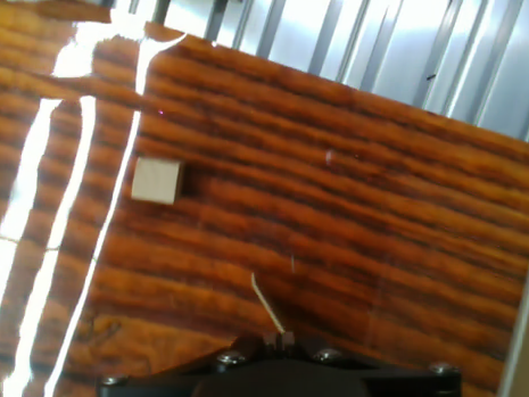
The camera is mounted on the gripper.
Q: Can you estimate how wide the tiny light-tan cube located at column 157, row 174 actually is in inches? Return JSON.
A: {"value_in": 1.3}
